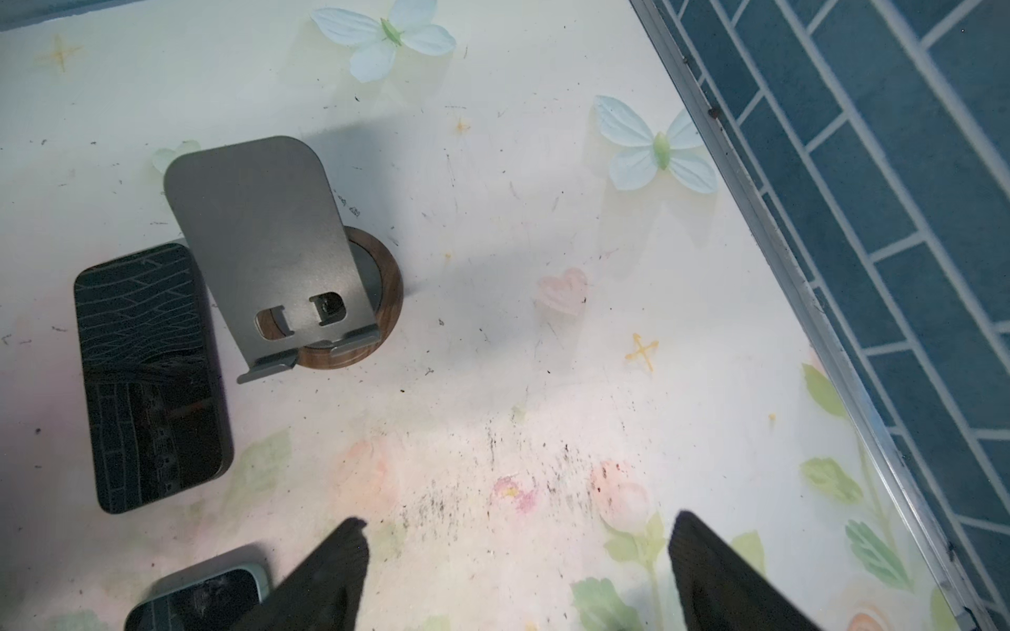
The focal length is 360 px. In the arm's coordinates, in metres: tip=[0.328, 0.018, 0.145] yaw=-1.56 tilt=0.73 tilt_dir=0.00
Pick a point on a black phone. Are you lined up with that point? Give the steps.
Black phone: pixel (149, 358)
Going straight down, the gripper lands at: (507, 475)
Error right in the picture ≈ -0.225 m
Error up in the picture ≈ 0.068 m
Picture right, in the arm's axes = (cos(yaw), sin(yaw)) = (cos(-1.56), sin(-1.56)) = (0.011, -1.000)
Picture up, in the arm's axes = (-sin(yaw), cos(yaw)) = (1.000, 0.011)
Move = error right × picture right + error up × picture up = -0.225 × (0.011, -1.000) + 0.068 × (1.000, 0.011) = (0.066, 0.226) m
Goal = tip + move = (0.328, 0.018) + (0.066, 0.226) = (0.394, 0.244) m
Distance to move = √(0.066² + 0.226²) = 0.235 m
Lined up (within 0.02 m)? 0.235 ≥ 0.02, so no
